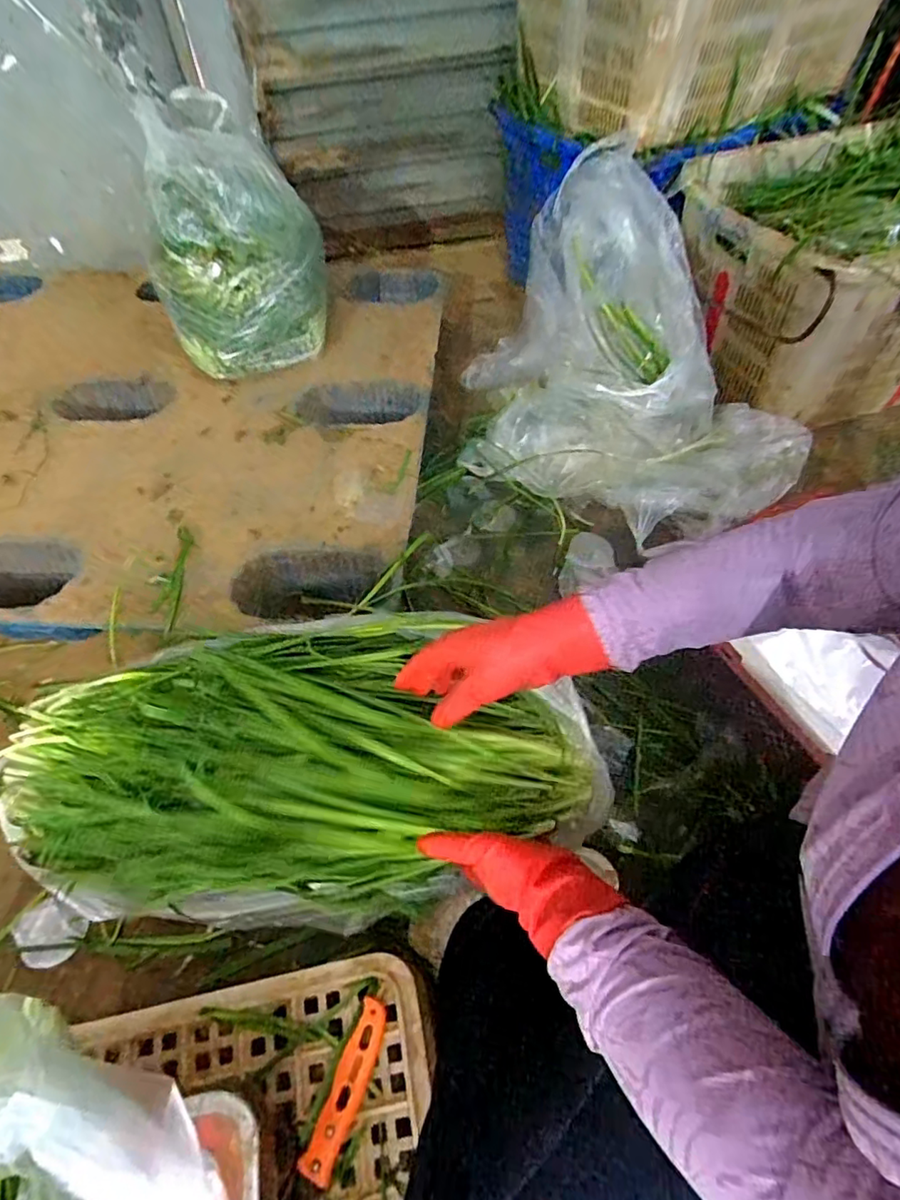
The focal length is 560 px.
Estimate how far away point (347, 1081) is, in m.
0.441
